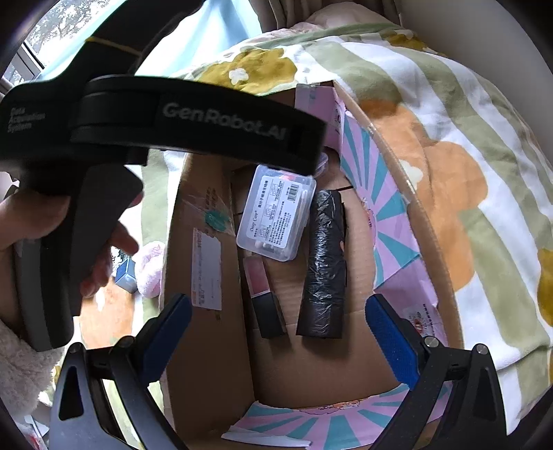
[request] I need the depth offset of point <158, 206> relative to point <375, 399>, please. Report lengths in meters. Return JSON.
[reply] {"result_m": 0.203}
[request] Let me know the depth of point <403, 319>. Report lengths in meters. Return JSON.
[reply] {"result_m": 0.079}
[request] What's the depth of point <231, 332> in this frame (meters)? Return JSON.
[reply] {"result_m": 0.162}
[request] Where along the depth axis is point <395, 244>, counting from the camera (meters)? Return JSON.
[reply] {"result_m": 0.131}
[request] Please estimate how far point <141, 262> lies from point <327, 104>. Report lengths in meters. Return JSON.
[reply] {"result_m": 0.303}
